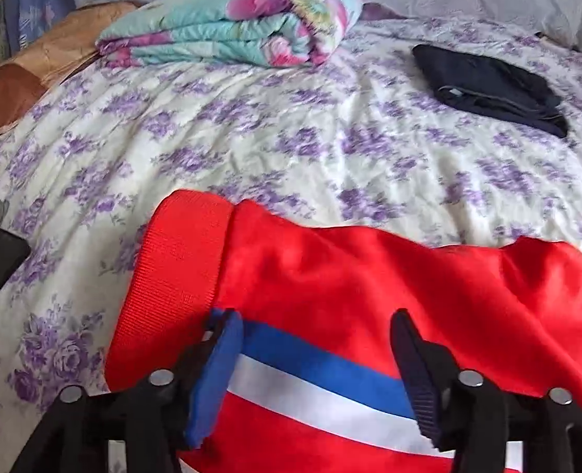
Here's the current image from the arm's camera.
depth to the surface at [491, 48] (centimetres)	51.9
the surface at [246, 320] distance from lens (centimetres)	13.1
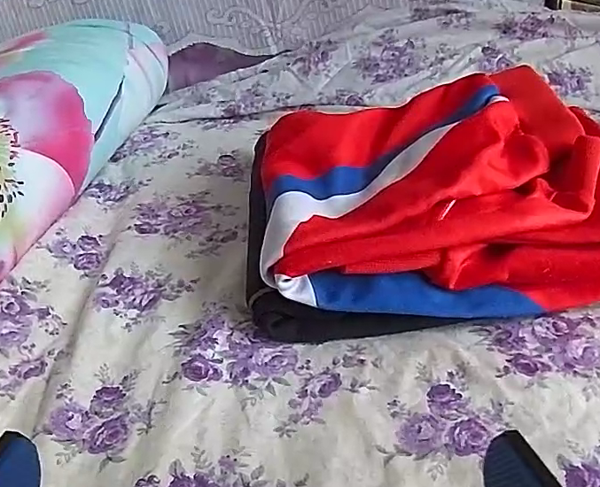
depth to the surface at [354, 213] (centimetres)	30.0
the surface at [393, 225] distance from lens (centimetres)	27.4
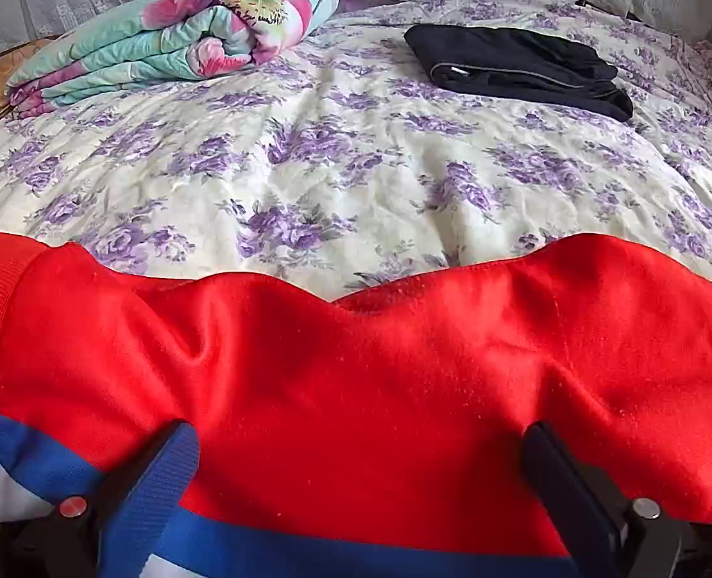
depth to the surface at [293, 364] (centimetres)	11.3
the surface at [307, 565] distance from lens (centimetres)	8.4
